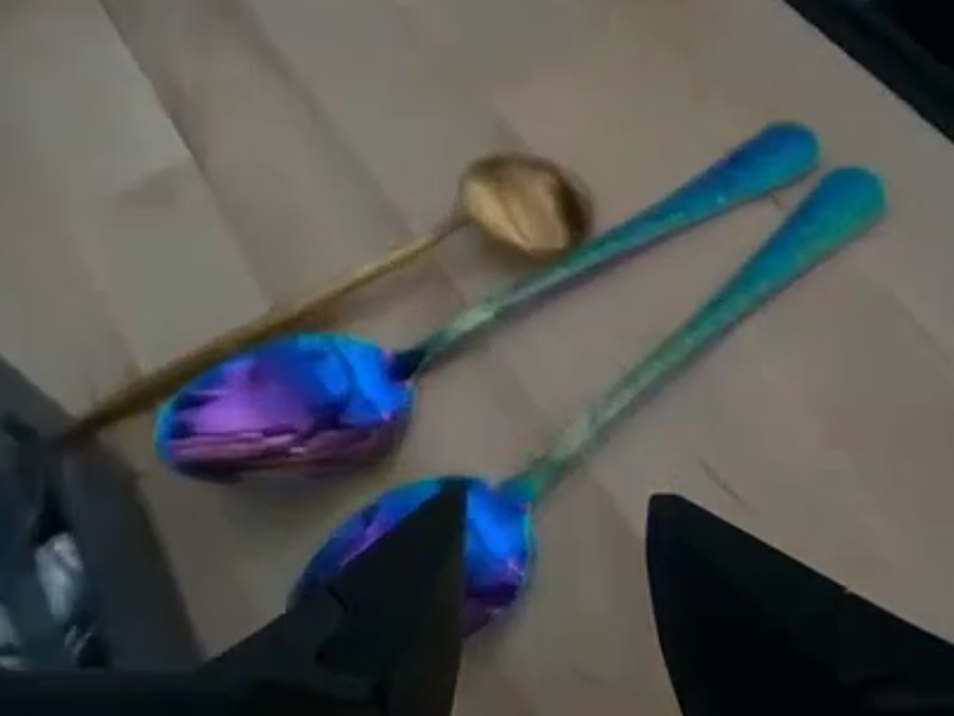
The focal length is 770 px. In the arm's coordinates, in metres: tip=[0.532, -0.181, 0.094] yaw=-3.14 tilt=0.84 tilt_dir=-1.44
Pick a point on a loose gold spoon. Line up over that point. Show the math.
Loose gold spoon: at (524, 205)
Spot straight below the gripper: (595, 644)
Error right in the picture ≈ -0.013 m
Error up in the picture ≈ 0.121 m
Picture right, in the arm's axes = (cos(yaw), sin(yaw)) = (cos(-3.14), sin(-3.14)) = (-1.000, -0.002)
Picture up, in the arm's axes = (-sin(yaw), cos(yaw)) = (0.002, -1.000)
Move = error right × picture right + error up × picture up = -0.013 × (-1.000, -0.002) + 0.121 × (0.002, -1.000) = (0.013, -0.121) m
Target = tip + move = (0.532, -0.181) + (0.013, -0.121) = (0.545, -0.302) m
Distance to move = √(0.013² + (-0.121)²) = 0.122 m
Lined up to begin with (within 0.02 m)? 0.122 ≥ 0.02, so no
